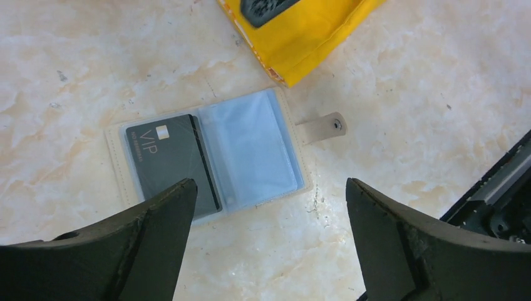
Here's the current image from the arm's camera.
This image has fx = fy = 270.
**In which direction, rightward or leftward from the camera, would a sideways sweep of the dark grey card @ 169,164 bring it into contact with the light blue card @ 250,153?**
Rightward.

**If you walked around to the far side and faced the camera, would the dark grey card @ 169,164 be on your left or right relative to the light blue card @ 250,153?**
Right.

